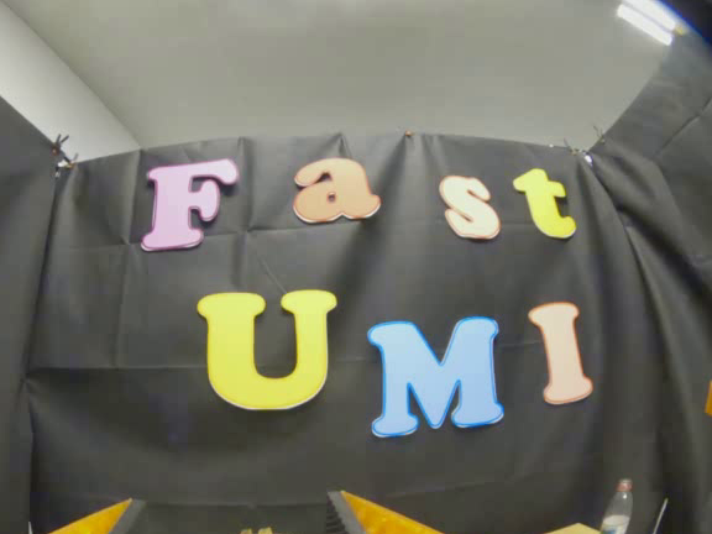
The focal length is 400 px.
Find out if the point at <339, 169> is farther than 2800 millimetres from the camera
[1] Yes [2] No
[2] No
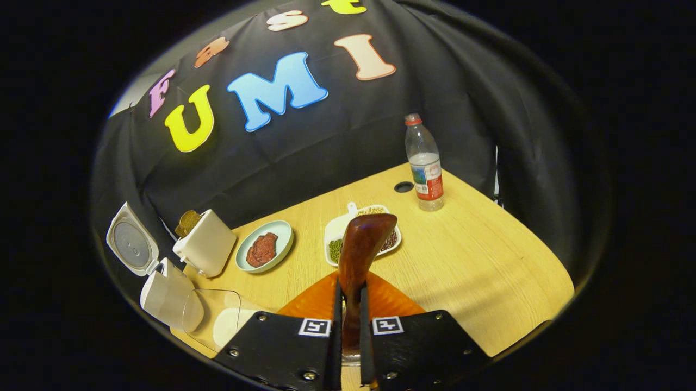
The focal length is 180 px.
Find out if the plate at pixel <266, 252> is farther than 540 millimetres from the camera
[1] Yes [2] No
[2] No
